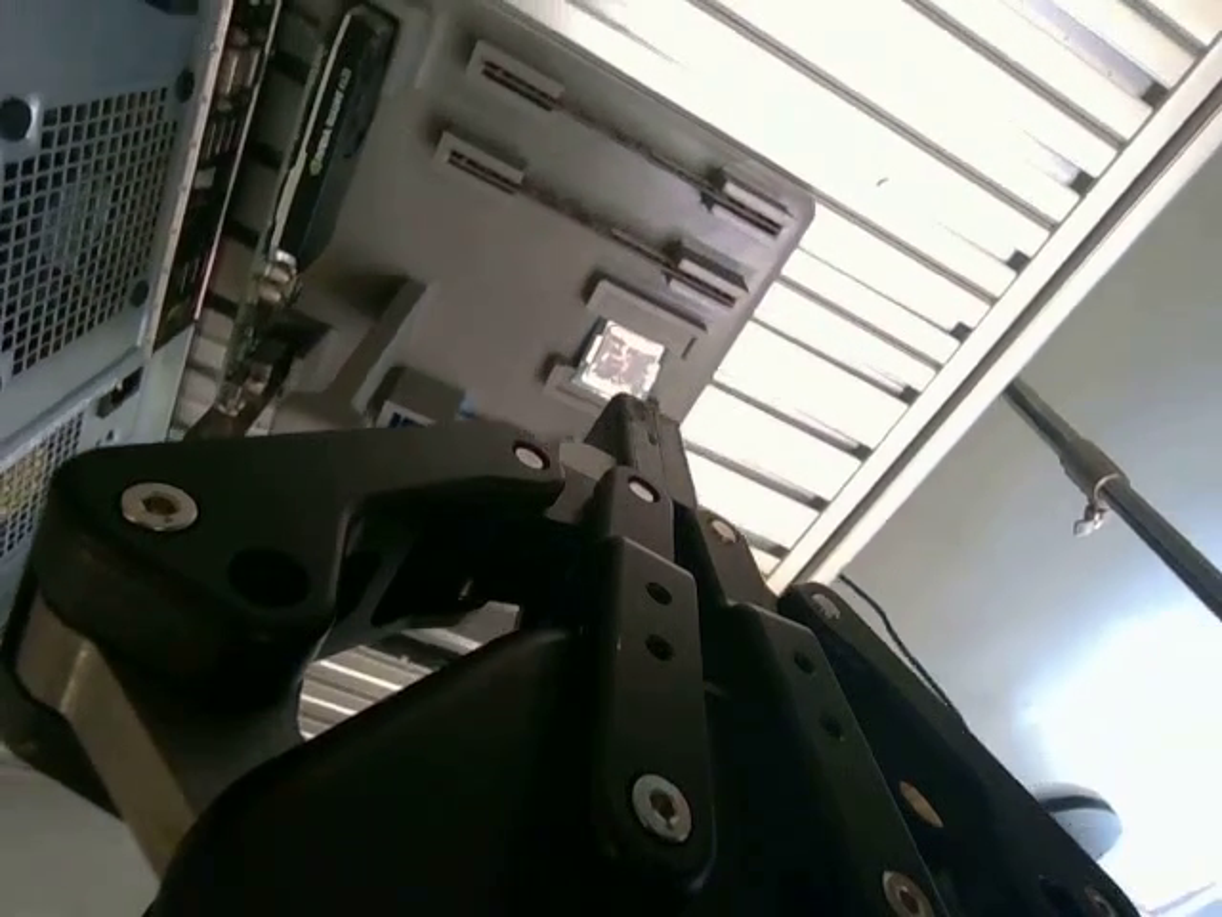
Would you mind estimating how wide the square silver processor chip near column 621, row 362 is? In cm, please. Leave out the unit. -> 3.5
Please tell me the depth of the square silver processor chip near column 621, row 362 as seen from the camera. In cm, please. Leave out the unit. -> 36.4
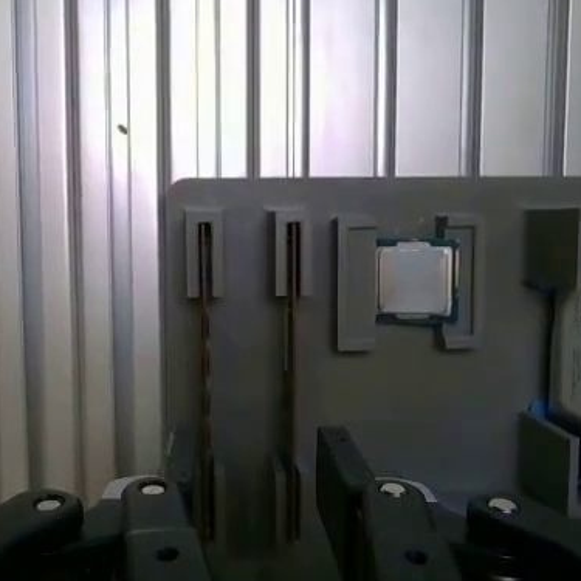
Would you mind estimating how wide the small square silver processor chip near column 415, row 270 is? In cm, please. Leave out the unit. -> 3.2
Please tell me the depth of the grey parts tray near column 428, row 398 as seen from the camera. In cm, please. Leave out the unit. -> 27.5
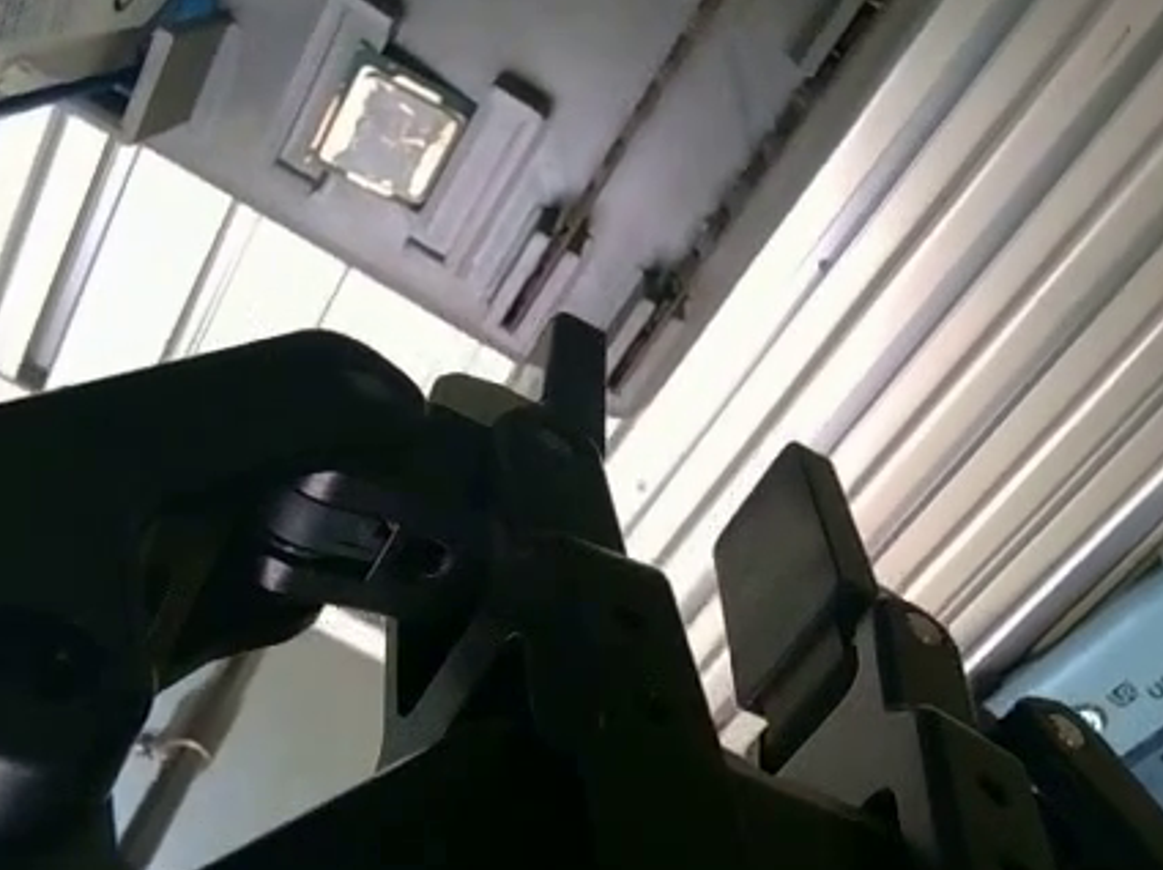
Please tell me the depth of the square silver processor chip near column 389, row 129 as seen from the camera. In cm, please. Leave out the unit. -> 30.4
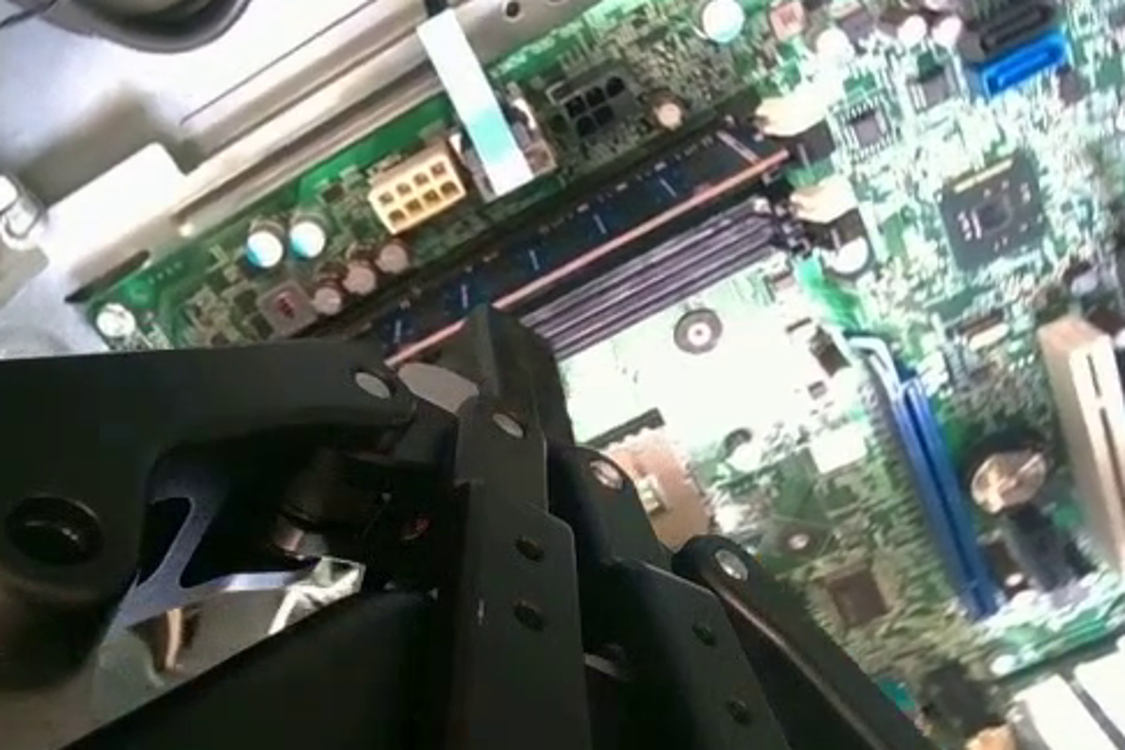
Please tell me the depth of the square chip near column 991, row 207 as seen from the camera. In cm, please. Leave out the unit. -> 20.9
